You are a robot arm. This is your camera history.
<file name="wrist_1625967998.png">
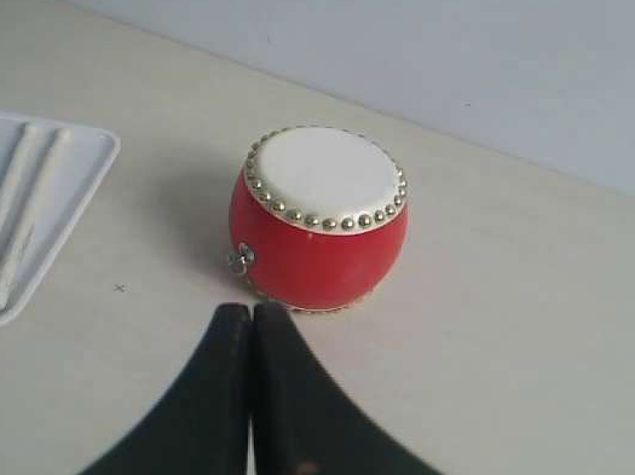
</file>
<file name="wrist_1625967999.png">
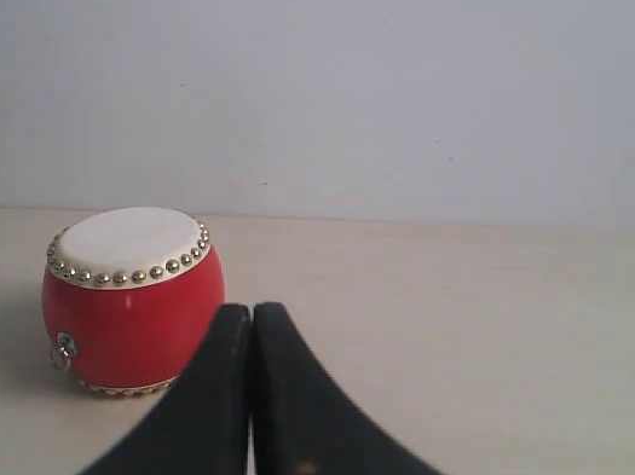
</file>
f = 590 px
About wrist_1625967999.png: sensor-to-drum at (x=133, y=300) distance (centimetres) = 40
